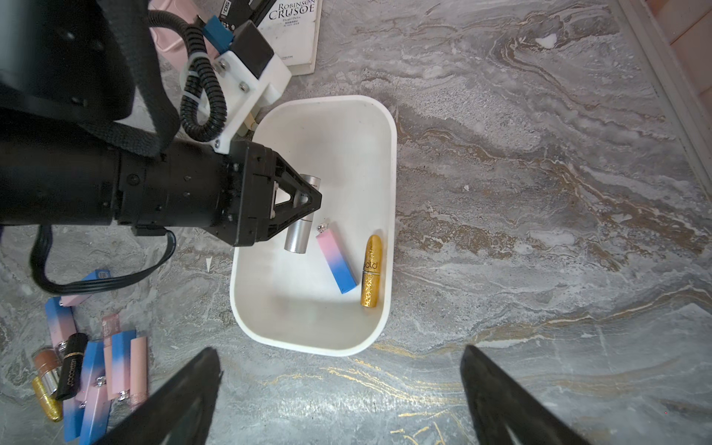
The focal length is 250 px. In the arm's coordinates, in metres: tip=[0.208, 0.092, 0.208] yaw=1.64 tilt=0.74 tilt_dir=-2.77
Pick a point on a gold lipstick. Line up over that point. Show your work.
Gold lipstick: at (374, 247)
Where the gripper would land: (384, 318)
Error right in the image ~ -0.015 m
Error up in the image ~ 0.065 m
Image right, in the arm's axes = (cos(yaw), sin(yaw)) = (cos(1.64), sin(1.64)) = (-0.069, 0.998)
Image up, in the arm's axes = (-sin(yaw), cos(yaw)) = (-0.998, -0.069)
Move = error right * image right + error up * image up = -0.015 * (-0.069, 0.998) + 0.065 * (-0.998, -0.069) = (-0.064, -0.019) m
Target = tip + move = (0.208, 0.092) + (-0.064, -0.019) = (0.144, 0.073) m
Distance to move = sqrt((-0.064)**2 + (-0.019)**2) = 0.067 m
Already lined up (within 0.02 m)? 0.067 >= 0.02, so no
